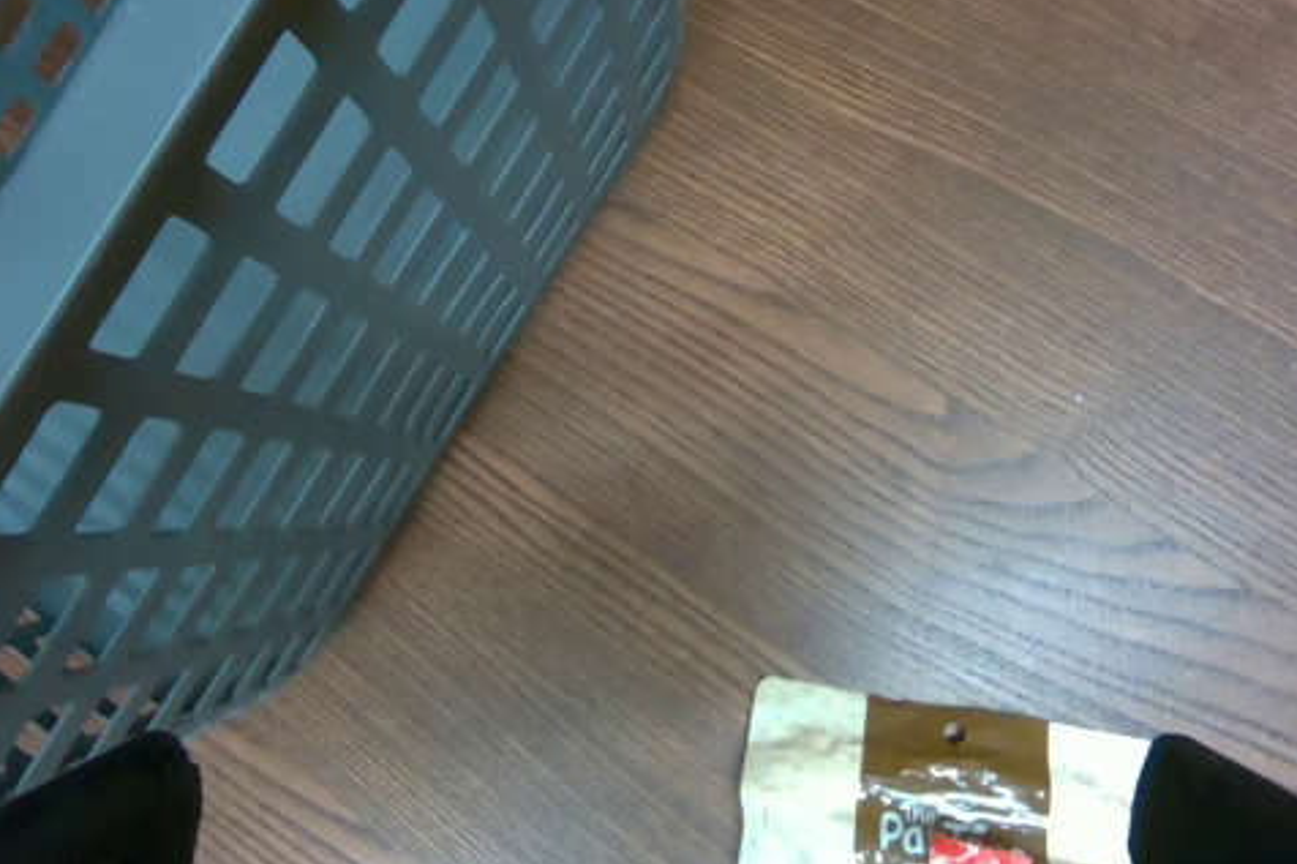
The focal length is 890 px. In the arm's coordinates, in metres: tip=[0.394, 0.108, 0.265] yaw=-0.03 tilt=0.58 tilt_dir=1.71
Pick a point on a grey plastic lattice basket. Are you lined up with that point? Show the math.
Grey plastic lattice basket: pixel (189, 208)
Going straight down, the gripper lands at: (725, 626)
Offset right in the picture: about -0.079 m
Offset up in the picture: about 0.081 m
Picture right, in the arm's axes = (cos(yaw), sin(yaw)) = (cos(-0.03), sin(-0.03)) = (1.000, -0.030)
Picture up, in the arm's axes = (-sin(yaw), cos(yaw)) = (0.030, 1.000)
Move = offset right * picture right + offset up * picture up = -0.079 * (1.000, -0.030) + 0.081 * (0.030, 1.000) = (-0.077, 0.083) m
Target = tip + move = (0.394, 0.108) + (-0.077, 0.083) = (0.317, 0.191) m
Distance to move = sqrt((-0.077)^2 + 0.083^2) = 0.113 m
Lined up (within 0.02 m)? 0.113 >= 0.02, so no
